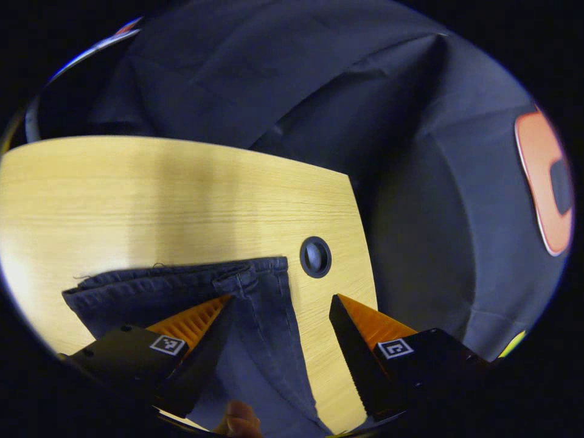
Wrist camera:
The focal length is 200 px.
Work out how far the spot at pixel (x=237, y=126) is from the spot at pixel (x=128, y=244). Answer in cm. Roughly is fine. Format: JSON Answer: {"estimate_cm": 46}
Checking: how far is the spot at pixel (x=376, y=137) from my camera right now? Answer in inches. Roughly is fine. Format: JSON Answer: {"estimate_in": 12}
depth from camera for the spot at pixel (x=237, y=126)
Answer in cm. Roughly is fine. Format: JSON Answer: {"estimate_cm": 45}
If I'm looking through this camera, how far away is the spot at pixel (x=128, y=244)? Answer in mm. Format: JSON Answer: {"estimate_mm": 110}
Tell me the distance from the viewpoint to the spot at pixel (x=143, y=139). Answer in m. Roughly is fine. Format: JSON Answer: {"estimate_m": 0.13}
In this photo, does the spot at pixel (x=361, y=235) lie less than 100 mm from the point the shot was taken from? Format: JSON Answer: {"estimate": false}
